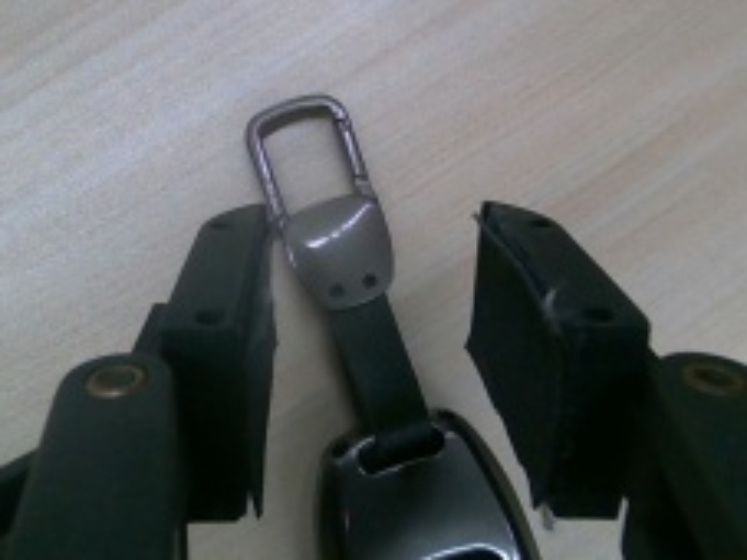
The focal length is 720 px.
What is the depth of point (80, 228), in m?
0.140
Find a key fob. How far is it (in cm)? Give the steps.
Location: (426, 528)
Endpoints: (320, 512), (521, 512)
Size in pixels = 521 - 320 = 201 px
Actual size ≈ 3.6 cm
Depth = focal length × actual size / size in pixels = 720 × 3.6 / 201 = 12.9 cm
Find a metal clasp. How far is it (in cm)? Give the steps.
Location: (337, 242)
Endpoints: (287, 105), (358, 303)
Size in pixels = √((358 - 287)² + (303 - 105)²) = 210 px
Actual size ≈ 4.2 cm
Depth = focal length × actual size / size in pixels = 720 × 4.2 / 210 = 14.4 cm
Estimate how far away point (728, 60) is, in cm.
15.7
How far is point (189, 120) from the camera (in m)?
0.143
